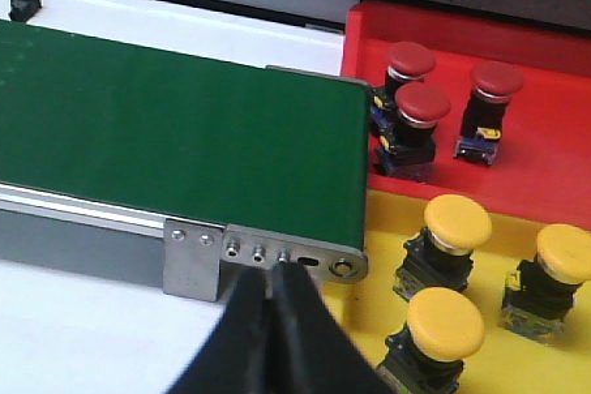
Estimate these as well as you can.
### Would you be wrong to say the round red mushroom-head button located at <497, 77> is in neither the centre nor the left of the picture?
no

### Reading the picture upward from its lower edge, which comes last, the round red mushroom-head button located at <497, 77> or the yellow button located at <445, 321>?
the round red mushroom-head button

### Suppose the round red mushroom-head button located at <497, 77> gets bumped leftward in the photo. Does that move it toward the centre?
yes

